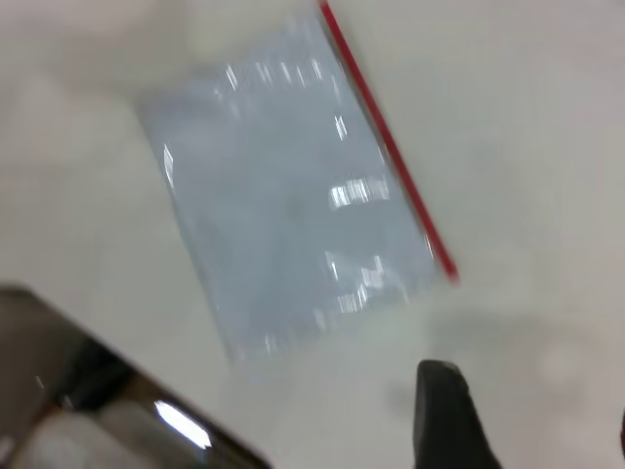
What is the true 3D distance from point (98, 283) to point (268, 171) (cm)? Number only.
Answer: 20.0
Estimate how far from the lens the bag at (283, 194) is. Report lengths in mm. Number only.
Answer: 570
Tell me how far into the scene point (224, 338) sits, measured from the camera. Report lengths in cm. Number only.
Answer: 55.6
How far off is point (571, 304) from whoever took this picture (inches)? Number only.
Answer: 20.1
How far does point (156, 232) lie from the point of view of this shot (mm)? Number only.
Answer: 585
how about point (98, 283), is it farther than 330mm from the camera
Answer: yes
